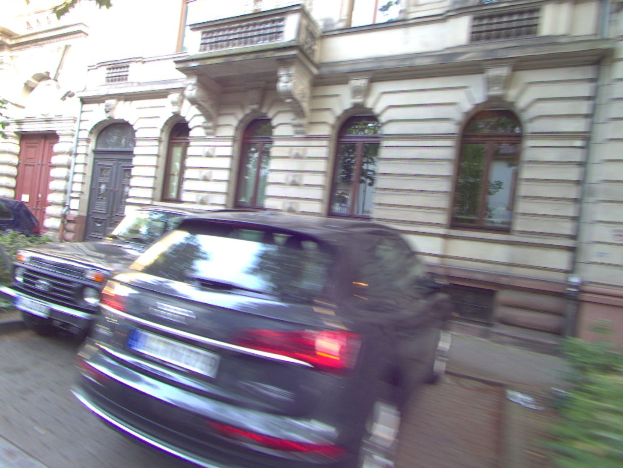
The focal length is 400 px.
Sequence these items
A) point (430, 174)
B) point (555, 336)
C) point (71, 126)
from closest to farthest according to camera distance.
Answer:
point (555, 336)
point (430, 174)
point (71, 126)

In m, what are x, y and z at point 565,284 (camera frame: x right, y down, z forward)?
(4.04, 0.77, 6.61)

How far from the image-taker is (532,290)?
22.3 ft

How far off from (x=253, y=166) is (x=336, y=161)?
2.49m

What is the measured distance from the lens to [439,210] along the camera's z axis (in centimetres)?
760

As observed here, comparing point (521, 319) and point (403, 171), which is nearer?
point (521, 319)

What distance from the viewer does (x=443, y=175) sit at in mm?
7629

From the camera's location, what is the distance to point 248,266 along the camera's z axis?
2.03 metres

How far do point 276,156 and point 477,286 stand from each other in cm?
496

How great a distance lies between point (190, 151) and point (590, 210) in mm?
8581

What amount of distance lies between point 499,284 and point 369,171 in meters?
6.78

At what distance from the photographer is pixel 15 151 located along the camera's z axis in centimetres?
1401

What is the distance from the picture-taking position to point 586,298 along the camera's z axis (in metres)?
6.38

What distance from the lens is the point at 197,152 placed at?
33.3 ft

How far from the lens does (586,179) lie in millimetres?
6767

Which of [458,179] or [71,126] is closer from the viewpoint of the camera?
[458,179]

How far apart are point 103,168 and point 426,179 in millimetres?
9845

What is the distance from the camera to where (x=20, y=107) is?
46.1 ft

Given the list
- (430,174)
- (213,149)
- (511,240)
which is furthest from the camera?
(213,149)

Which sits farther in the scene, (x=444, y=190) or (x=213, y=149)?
(x=213, y=149)

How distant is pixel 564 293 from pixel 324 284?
6.15m

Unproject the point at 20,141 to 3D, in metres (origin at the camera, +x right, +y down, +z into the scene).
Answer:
(-10.79, -3.29, 14.20)

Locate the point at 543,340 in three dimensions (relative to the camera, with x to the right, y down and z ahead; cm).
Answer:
(374, 166, 664)
